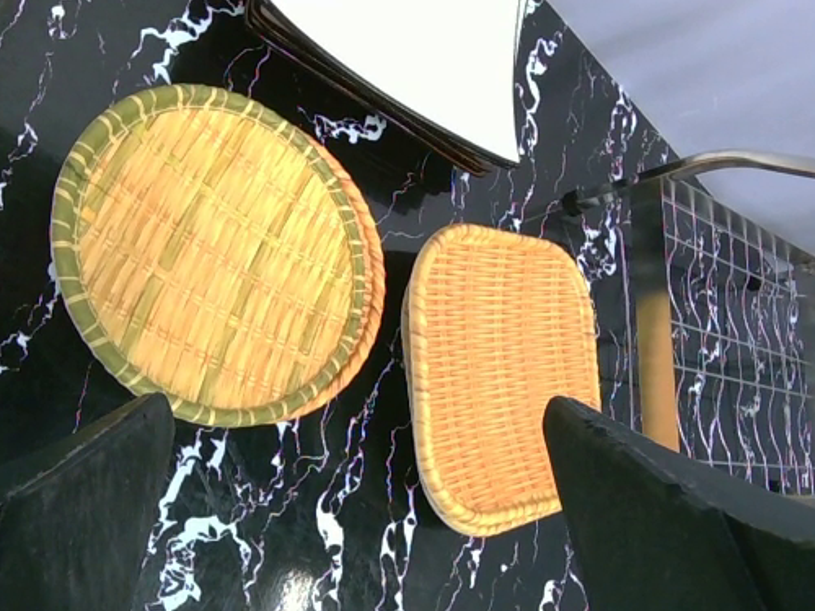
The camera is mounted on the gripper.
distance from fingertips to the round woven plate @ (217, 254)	8 in
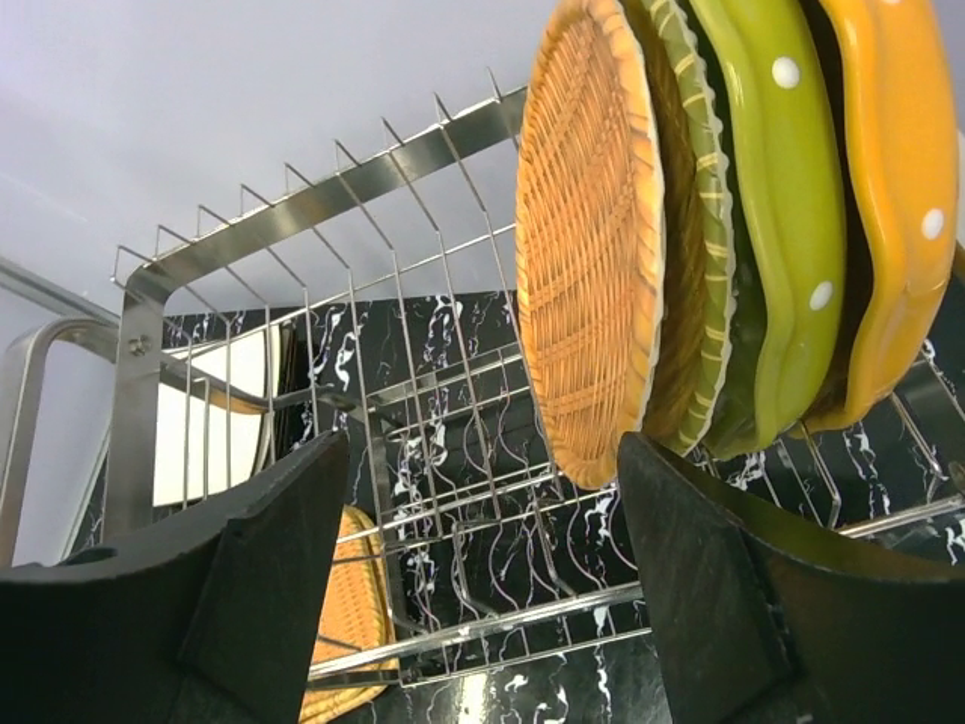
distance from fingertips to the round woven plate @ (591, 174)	5 in
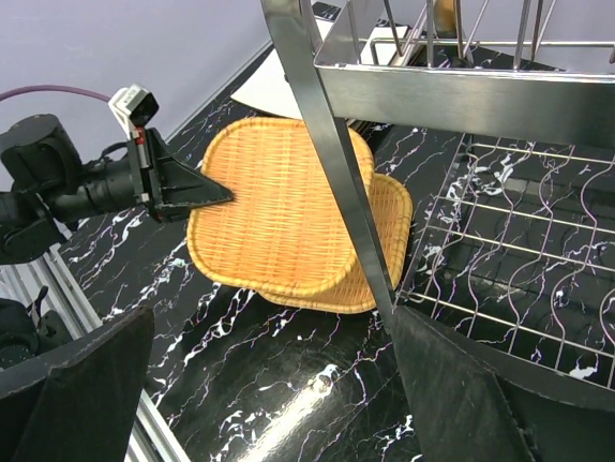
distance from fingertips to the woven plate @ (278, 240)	13 in
